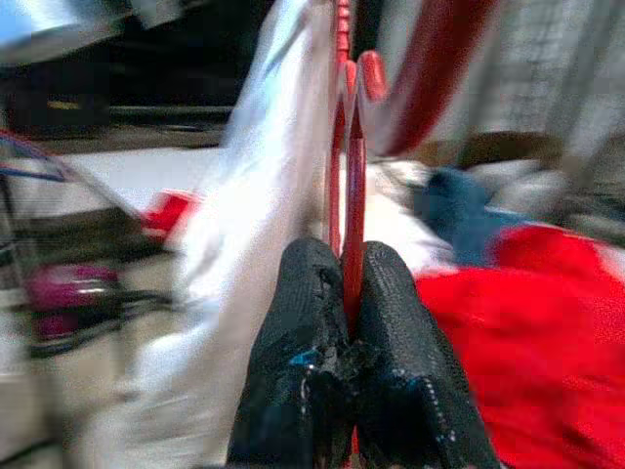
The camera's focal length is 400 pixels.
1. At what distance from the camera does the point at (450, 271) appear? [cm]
Roughly 35.7 centimeters
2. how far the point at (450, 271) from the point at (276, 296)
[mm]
Roughly 316 millimeters
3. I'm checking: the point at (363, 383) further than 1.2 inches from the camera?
Yes
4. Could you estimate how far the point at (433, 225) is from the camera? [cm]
Roughly 41.8 centimeters
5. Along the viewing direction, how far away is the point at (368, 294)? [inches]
Roughly 2.8 inches
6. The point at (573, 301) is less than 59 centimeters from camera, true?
Yes
